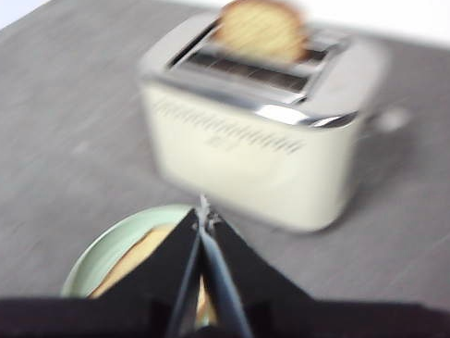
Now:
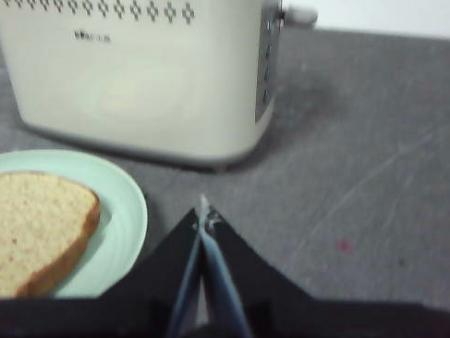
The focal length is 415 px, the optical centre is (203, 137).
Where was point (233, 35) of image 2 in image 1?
[327, 160]
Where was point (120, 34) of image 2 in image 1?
[241, 147]
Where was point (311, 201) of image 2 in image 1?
[380, 271]
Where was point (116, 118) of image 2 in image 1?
[232, 190]
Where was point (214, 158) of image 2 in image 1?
[301, 229]
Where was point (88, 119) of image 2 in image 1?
[210, 185]
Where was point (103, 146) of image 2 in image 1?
[220, 202]
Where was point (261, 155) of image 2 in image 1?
[343, 217]
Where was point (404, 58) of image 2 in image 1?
out of view
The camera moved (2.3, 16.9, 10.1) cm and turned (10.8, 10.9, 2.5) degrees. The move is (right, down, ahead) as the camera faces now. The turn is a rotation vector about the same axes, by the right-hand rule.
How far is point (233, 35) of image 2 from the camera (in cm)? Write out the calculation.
In image 1: (327, 160)
Lens distortion: small
Corrected for the turn = (327, 160) rotated by (-10.8, -10.9, -2.5) degrees = (249, 234)
Shift in y = 234 − 35 = 199 px
Pixels from centre = 234 − 137 = 97 px
Depth = (focal length × move down − pixels from centre × move ahead) / shift = (415 × 16.9 − 97 × 10.1) / 199 = (7013.5 − 979.7) / 199 = 6033.8 / 199 = 30.3 cm
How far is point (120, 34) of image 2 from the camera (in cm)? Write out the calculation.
In image 1: (241, 147)
Lens distortion: small
Corrected for the turn = (241, 147) rotated by (-10.8, -10.9, -2.5) degrees = (164, 227)
Shift in y = 227 − 34 = 193 px
Pixels from centre = 227 − 137 = 90 px
Depth = (focal length × move down − pixels from centre × move ahead) / shift = (415 × 16.9 − 90 × 10.1) / 193 = (7013.5 − 909) / 193 = 6104.5 / 193 = 31.6 cm
